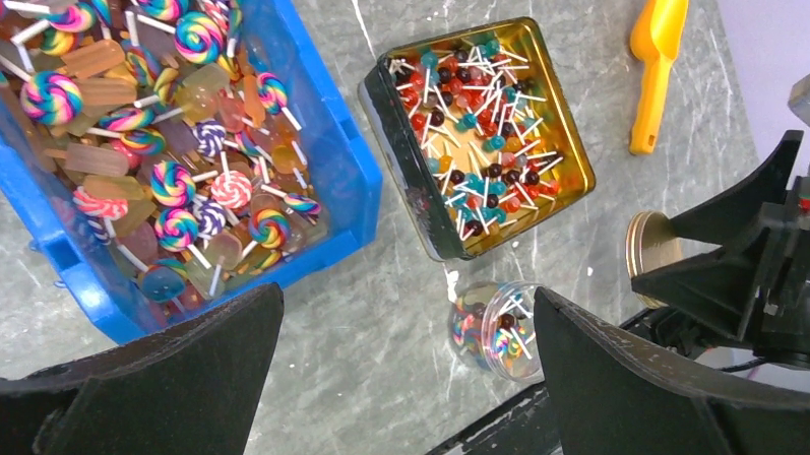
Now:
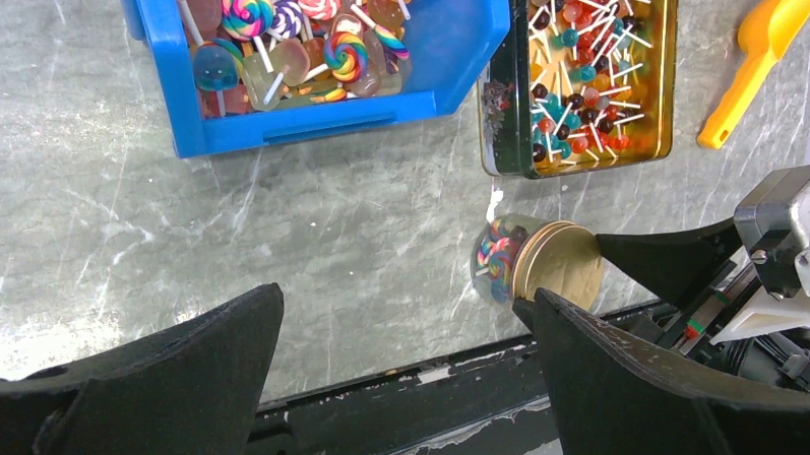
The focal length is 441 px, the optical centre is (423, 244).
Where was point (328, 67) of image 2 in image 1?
[257, 242]
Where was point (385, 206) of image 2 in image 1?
[352, 326]
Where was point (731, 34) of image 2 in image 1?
[624, 50]
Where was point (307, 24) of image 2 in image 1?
[230, 214]
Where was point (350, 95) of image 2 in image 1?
[285, 254]
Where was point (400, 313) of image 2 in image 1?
[398, 412]
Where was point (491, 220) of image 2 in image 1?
[454, 300]
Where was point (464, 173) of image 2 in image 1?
[415, 269]
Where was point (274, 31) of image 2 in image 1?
[204, 233]
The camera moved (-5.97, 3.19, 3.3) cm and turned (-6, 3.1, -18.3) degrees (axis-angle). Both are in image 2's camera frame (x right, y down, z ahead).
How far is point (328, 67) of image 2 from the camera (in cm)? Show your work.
Same point in image 1: (257, 242)
Lens distortion: small
Corrected for the turn = (257, 242) rotated by (6, -3.1, 18.3) degrees = (244, 138)
Parallax in x = 244 − 328 = -84 px
Pixels from centre = 244 − 423 = -179 px
Depth = (focal length × move right − pixels from centre × move ahead) ÷ parallax = (441 × (-5.97) − (-179) × 3.3) ÷ (-84) = (-2632.77 − (-590.7)) ÷ (-84) = -2042.07 ÷ (-84) = 24.3 cm
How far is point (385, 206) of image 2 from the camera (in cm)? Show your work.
Same point in image 1: (352, 326)
Lens distortion: small
Corrected for the turn = (352, 326) rotated by (6, -3.1, 18.3) degrees = (314, 250)
Parallax in x = 314 − 385 = -71 px
Pixels from centre = 314 − 423 = -109 px
Depth = (focal length × move right − pixels from centre × move ahead) ÷ parallax = (441 × (-5.97) − (-109) × 3.3) ÷ (-71) = (-2632.77 − (-359.7)) ÷ (-71) = -2273.07 ÷ (-71) = 32.0 cm
